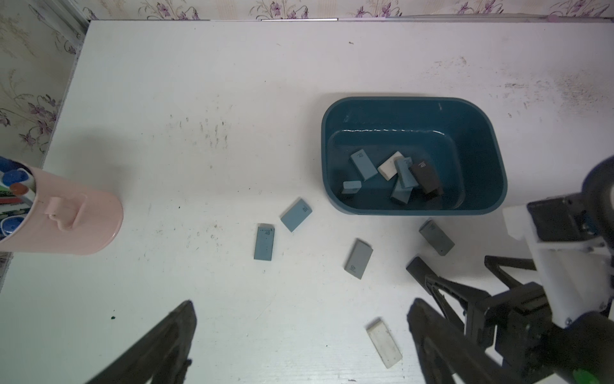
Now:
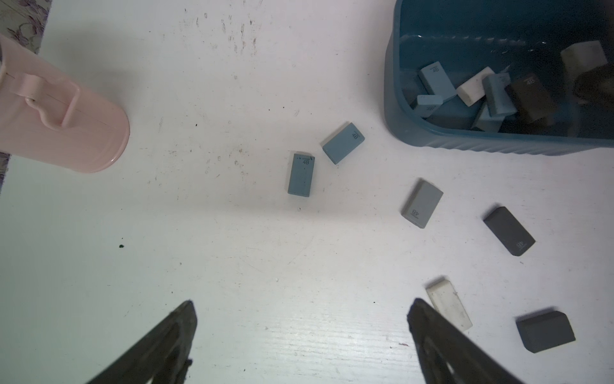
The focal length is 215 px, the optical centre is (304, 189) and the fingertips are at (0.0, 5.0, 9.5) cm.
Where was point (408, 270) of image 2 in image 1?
[351, 315]
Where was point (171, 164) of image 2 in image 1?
[158, 242]
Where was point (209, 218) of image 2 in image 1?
[190, 285]
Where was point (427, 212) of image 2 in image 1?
[362, 266]
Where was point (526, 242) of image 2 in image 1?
[439, 286]
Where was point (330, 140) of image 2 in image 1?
[286, 213]
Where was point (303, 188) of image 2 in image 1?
[266, 253]
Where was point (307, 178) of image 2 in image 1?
[269, 246]
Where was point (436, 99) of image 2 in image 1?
[357, 184]
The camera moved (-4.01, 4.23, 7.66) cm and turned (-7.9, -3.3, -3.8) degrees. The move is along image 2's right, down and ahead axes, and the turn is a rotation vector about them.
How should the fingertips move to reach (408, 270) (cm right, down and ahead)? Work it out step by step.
In image 1: (351, 315)
Lens distortion: small
Without the rotation = (351, 315) rotated by (7.9, 3.3, 3.8) degrees = (353, 282)
Parallax in x = 353 - 408 = -55 px
Pixels from centre = 353 - 304 = 49 px
Depth = (focal length · move right - pixels from centre · move ahead) / parallax = (215 · (-4.01) - 49 · 7.66) / (-55) = (-862.15 - 375.34) / (-55) = -1237.49 / (-55) = 22.5 cm
Right of the camera ≈ 10.9 cm
Down from the camera ≈ 8.0 cm
Offset = (right, down, depth) - fingertips = (10.9, 8.0, 22.5) - (0.0, 5.0, 9.5) = (10.9, 3.0, 13.0) cm
Between the fingers? no
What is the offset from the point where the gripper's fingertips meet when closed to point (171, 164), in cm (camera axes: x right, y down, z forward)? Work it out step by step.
In image 1: (158, 242)
Lens distortion: small, but non-square pixels can throw off triangulation
Estimated depth ≈ 26.1 cm
Right of the camera ≈ -16.0 cm
Down from the camera ≈ -2.8 cm
Offset = (right, down, depth) - fingertips = (-16.0, -2.8, 26.1) - (0.0, 5.0, 9.5) = (-16.0, -7.8, 16.6) cm
Between the fingers? no
